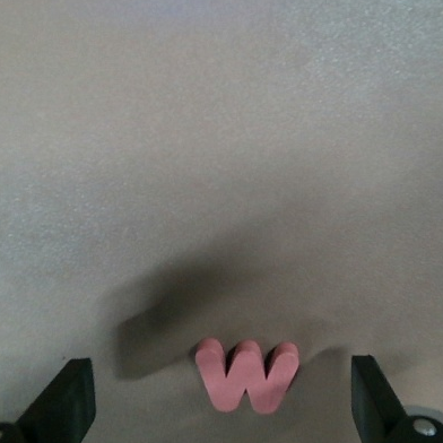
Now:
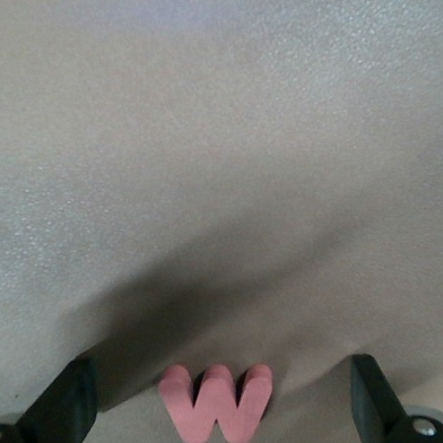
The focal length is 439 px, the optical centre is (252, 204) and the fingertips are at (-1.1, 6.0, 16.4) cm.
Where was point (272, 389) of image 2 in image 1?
[299, 364]
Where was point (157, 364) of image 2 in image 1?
[190, 338]
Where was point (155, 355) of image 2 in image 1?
[184, 332]
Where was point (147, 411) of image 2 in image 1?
[181, 379]
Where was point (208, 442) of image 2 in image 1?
[237, 410]
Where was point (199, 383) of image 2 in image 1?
[231, 356]
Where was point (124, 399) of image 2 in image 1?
[159, 368]
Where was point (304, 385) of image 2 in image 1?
[325, 363]
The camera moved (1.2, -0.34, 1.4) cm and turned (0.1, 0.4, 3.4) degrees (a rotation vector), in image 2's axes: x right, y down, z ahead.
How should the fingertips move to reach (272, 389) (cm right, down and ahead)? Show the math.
Same point in image 1: (299, 364)
Lens distortion: small
Without the rotation = (299, 364) rotated by (-0.1, -0.4, -3.4) degrees = (305, 362)
Disparity in x = 305 - 272 = 33 px
Pixels from centre = 305 - 252 = 53 px
Depth = (focal length * move right - pixels from centre * move ahead) / disparity = (439 * 1.2 - 53 * 1.4) / 33 = (526.8 - 74.2) / 33 = 452.6 / 33 = 13.7 cm
Right of the camera = (x - centre x) * depth / focal length = (272 - 252) * 13.7 / 439 = 0.6 cm
Down from the camera = (y - centre y) * depth / focal length = (389 - 204) * 13.7 / 439 = 5.8 cm
From the fingertips = (right, down, depth) - fingertips = (0.6, 5.8, 13.7) - (-1.1, 6.0, 16.4) = (1.7, -0.2, -2.7) cm
Would the fingertips close on that exact spot? maybe
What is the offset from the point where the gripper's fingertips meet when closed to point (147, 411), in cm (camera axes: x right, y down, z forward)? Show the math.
Same point in image 1: (181, 379)
Lens distortion: small
Without the rotation = (181, 379) rotated by (-0.1, -0.4, -3.4) degrees = (188, 384)
Disparity in x = 188 - 147 = 41 px
Pixels from centre = 188 - 252 = -64 px
Depth = (focal length * move right - pixels from centre * move ahead) / disparity = (439 * 1.2 - (-64) * 1.4) / 41 = (526.8 - (-89.6)) / 41 = 616.4 / 41 = 15.0 cm
Right of the camera = (x - centre x) * depth / focal length = (147 - 252) * 15.0 / 439 = -3.6 cm
Down from the camera = (y - centre y) * depth / focal length = (411 - 204) * 15.0 / 439 = 7.1 cm
From the fingertips = (right, down, depth) - fingertips = (-3.6, 7.1, 15.0) - (-1.1, 6.0, 16.4) = (-2.5, 1.1, -1.4) cm
Would the fingertips close on that exact spot? maybe
